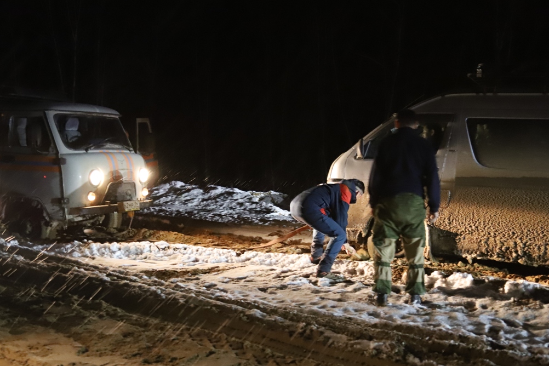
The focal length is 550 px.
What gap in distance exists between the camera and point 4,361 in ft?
13.3

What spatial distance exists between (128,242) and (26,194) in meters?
1.77

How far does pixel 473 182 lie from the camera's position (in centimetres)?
622

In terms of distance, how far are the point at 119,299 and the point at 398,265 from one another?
11.1 feet

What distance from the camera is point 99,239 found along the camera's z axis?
8779 mm

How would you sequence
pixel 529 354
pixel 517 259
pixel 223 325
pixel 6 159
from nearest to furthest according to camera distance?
pixel 529 354 < pixel 223 325 < pixel 517 259 < pixel 6 159

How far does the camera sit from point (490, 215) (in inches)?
241

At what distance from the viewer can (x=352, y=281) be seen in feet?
19.8

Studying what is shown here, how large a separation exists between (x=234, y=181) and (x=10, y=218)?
16.8m

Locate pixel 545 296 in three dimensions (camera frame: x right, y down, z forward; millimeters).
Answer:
(2563, 1074, 5287)

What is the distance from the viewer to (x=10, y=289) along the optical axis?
5988mm

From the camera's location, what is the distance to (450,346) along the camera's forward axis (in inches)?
166

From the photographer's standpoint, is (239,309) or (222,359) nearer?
(222,359)

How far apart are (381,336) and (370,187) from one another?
139cm

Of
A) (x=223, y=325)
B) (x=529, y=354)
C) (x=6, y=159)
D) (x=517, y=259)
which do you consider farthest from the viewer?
(x=6, y=159)

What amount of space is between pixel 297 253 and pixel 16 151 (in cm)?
460

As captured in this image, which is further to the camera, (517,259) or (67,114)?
(67,114)

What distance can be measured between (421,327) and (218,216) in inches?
295

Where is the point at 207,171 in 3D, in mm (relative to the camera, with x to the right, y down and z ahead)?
(-2872, -479, 23538)

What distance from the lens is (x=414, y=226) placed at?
4.95 metres

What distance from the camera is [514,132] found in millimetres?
6159

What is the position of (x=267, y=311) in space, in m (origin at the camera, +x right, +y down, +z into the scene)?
(-0.07, 1.16, 5.00)
